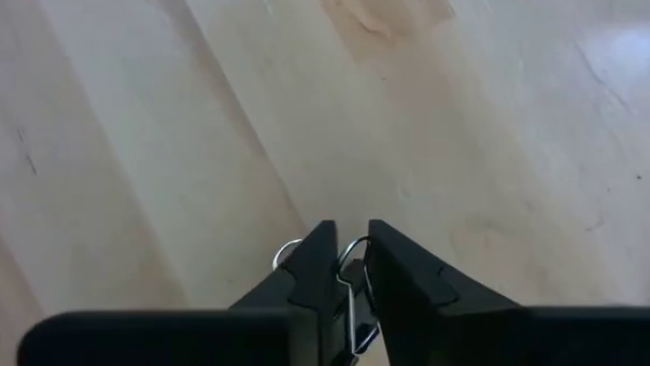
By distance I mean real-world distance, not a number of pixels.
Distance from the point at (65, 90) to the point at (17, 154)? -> 27 mm
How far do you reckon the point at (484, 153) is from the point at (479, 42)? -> 41 mm
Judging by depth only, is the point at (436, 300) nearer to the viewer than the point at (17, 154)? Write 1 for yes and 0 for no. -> 1
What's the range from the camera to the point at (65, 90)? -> 119 mm
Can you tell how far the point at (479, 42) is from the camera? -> 126 mm
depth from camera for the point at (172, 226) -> 118 mm
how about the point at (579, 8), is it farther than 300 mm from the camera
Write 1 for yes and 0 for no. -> 0
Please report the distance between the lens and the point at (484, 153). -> 123 mm
